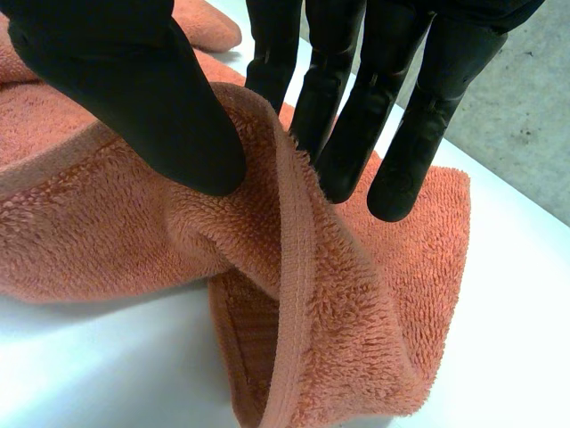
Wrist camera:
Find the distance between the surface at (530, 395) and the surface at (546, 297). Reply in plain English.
Close to 0.136 meters.
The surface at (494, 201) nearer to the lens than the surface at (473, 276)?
nope
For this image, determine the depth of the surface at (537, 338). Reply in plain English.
Looks like 0.308 meters.
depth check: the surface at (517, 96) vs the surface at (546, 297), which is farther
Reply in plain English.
The surface at (517, 96).
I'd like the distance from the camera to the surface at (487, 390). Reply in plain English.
0.253 meters or so.
